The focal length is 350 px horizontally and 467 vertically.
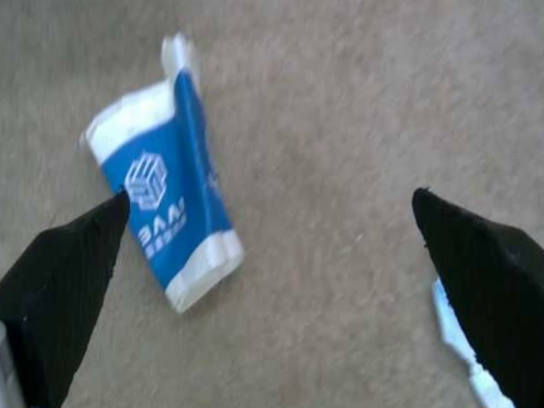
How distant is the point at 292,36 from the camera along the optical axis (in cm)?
31.1

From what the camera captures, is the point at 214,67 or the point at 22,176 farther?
the point at 214,67

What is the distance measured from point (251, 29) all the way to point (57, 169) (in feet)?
0.59

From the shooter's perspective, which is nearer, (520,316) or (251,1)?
(520,316)

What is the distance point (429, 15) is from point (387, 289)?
0.745 ft

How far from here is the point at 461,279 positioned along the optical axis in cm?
10.4

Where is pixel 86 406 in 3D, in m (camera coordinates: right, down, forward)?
(-0.115, 0.094, 0.202)

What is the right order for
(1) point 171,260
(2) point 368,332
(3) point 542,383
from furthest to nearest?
(2) point 368,332, (1) point 171,260, (3) point 542,383

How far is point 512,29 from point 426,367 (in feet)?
1.00

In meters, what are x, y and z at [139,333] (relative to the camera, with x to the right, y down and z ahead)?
(-0.088, 0.065, 0.220)

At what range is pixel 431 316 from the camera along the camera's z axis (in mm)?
280

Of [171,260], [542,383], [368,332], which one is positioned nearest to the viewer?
[542,383]

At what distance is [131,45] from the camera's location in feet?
0.88

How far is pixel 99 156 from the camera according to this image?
221 millimetres

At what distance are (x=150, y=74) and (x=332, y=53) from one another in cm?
16.3

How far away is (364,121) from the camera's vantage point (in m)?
0.31

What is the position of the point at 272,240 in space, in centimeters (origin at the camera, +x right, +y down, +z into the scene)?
(0.0, 2.1, 26.0)

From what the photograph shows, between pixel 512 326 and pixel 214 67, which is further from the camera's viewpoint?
pixel 214 67

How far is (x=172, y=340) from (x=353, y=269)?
0.14m

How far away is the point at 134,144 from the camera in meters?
0.22

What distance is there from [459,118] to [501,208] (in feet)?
0.24

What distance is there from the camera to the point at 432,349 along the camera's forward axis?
0.898ft

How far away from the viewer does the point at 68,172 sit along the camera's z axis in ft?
0.76
